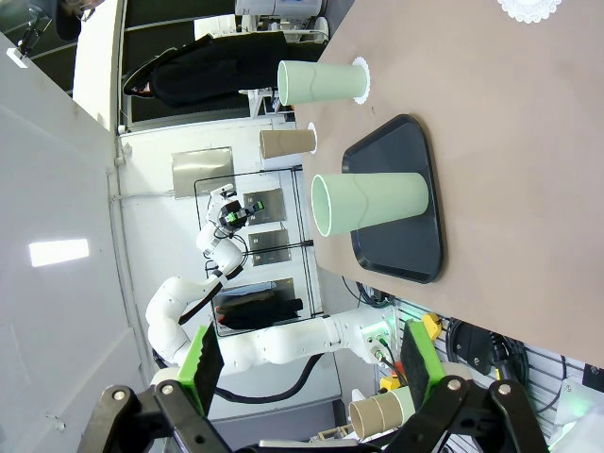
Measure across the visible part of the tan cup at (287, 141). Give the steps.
Real size: about 6.9 cm
Edge pixels: (287, 130), (287, 154)
Size in pixels = 154 - 130 = 24 px
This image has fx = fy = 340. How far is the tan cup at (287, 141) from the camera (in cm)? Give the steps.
Distance from the camera = focal length * real size / size in pixels = 340 * 6.9 / 24 = 97.8 cm
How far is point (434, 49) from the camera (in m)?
0.395
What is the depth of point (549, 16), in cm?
21.1
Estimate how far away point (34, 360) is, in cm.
169.0
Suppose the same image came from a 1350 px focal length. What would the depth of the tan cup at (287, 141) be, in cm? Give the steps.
Distance from the camera = focal length * real size / size in pixels = 1350 * 6.9 / 24 = 388.1 cm
